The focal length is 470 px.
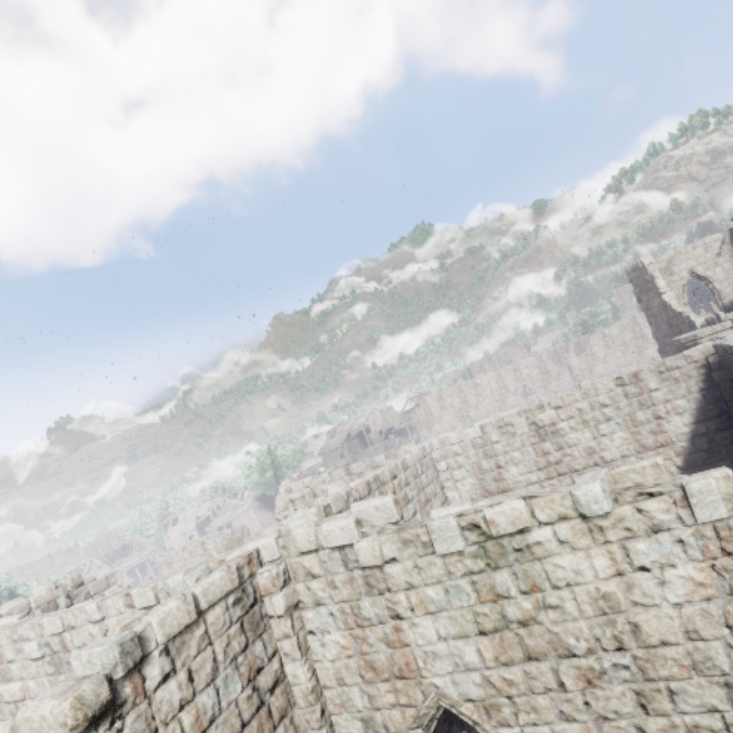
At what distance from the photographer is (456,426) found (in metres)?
57.2

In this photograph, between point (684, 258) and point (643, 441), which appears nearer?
point (643, 441)

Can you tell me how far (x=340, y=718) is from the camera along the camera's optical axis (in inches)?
288

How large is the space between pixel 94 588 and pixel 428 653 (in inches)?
508

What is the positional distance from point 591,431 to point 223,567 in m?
11.6

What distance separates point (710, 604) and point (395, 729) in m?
4.75

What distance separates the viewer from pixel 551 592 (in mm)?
5906

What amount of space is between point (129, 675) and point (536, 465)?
12.5m

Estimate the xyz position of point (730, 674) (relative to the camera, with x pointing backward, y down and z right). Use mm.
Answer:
(-5073, 3531, 4164)

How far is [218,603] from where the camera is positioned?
686 centimetres

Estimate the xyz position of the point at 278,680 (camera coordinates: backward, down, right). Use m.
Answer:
(-7.21, 4.82, -1.33)

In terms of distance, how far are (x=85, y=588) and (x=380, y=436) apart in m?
62.2

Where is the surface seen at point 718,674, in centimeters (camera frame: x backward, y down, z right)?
(-512, 356, 406)

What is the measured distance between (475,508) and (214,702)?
430 centimetres

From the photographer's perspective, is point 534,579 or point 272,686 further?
point 272,686

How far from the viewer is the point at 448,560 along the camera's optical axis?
21.2 ft

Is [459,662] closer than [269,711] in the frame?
Yes

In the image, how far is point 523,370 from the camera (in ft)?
172

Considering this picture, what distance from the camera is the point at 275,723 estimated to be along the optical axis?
6.90m

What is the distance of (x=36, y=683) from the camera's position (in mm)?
10670

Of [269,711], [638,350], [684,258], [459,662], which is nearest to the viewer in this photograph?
[459,662]

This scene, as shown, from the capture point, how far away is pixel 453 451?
53.4 feet

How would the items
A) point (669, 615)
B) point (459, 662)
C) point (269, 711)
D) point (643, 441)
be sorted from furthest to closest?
point (643, 441) → point (269, 711) → point (459, 662) → point (669, 615)
